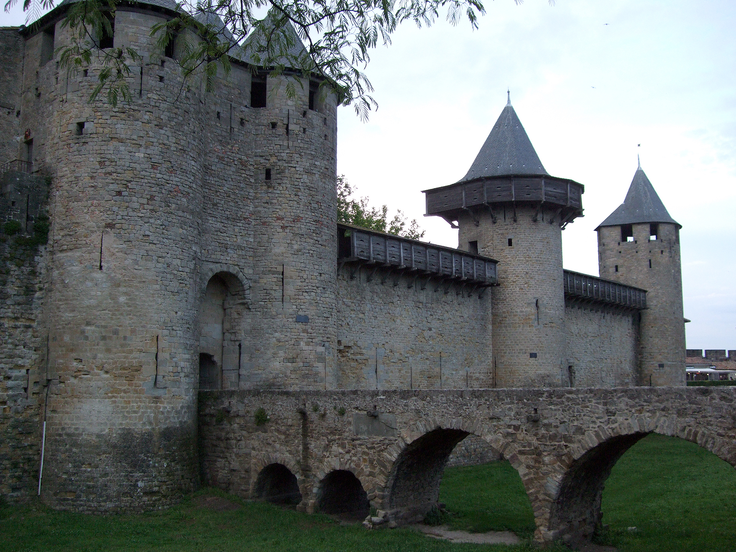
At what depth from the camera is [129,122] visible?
15.0m

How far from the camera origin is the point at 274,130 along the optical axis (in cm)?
1884

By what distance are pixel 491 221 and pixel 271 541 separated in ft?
56.2

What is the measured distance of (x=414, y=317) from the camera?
2301 cm

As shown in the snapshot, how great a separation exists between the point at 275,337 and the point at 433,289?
7872 mm

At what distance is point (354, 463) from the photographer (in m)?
13.7

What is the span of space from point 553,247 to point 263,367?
1372 cm

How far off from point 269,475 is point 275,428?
1.29 meters

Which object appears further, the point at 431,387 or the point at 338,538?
the point at 431,387

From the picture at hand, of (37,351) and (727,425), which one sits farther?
(37,351)

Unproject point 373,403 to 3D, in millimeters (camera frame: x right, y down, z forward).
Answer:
(101, 2505, 13542)

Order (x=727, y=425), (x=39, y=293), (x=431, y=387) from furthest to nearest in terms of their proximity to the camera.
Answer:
(x=431, y=387), (x=39, y=293), (x=727, y=425)

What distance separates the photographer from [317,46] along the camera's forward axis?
27.4 ft

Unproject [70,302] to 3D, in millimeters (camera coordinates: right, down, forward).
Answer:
(-6245, 565, 14536)

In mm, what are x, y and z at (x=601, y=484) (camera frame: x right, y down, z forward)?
(4330, 3877, 12821)

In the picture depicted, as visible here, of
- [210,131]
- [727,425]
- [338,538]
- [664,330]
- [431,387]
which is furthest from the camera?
[664,330]

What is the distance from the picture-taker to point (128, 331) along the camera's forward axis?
14.5 metres

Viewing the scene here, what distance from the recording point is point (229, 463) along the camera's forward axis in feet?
51.2

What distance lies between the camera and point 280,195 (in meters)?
18.5

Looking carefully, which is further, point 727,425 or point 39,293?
point 39,293

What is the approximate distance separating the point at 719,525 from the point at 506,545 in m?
5.04

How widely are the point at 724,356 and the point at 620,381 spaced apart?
21.7m

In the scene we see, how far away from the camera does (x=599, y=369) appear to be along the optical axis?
3259 centimetres
